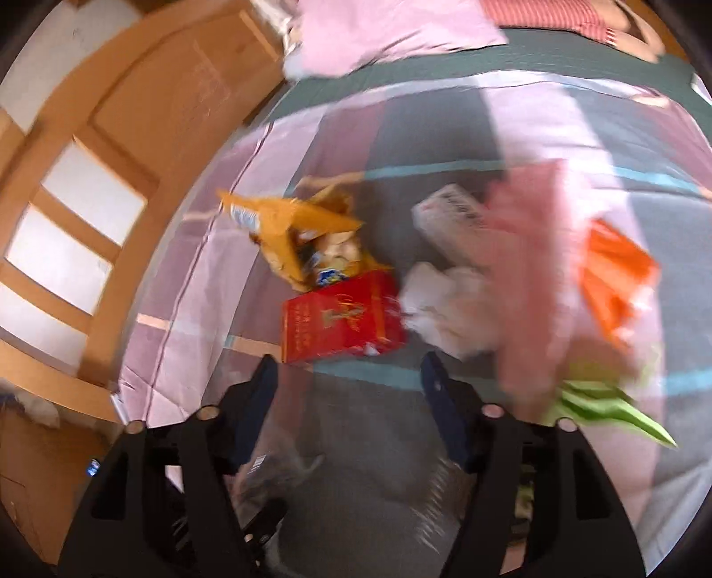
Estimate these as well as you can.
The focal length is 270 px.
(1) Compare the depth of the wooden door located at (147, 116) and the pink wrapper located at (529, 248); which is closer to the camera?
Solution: the pink wrapper
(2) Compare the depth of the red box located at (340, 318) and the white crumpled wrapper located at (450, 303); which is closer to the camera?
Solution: the white crumpled wrapper
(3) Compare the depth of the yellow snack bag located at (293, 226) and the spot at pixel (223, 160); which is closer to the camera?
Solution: the yellow snack bag located at (293, 226)
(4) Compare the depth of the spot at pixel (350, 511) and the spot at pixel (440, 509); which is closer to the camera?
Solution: the spot at pixel (440, 509)
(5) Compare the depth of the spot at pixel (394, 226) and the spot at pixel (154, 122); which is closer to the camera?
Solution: the spot at pixel (394, 226)
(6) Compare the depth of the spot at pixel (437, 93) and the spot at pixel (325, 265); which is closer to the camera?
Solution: the spot at pixel (325, 265)
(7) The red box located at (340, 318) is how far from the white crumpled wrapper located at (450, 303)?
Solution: about 77 mm
